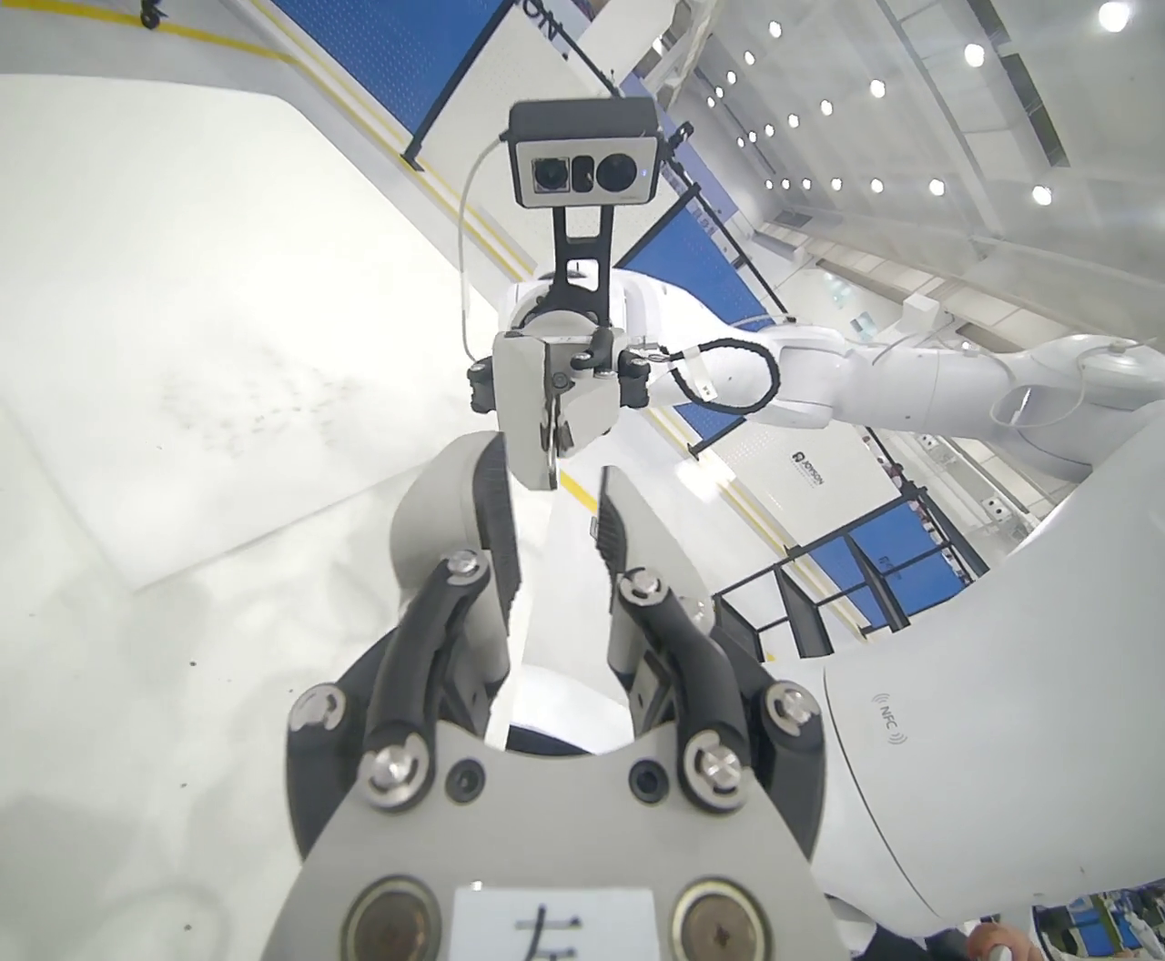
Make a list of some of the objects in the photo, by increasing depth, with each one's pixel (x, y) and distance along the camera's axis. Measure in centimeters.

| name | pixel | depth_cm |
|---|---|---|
| black and silver camera | [602, 152] | 18.6 |
| white partition panel | [519, 63] | 233.0 |
| blue partition panel | [404, 54] | 234.2 |
| blue partition panel | [683, 255] | 288.1 |
| blue partition panel | [895, 538] | 294.8 |
| white partition panel | [814, 483] | 390.5 |

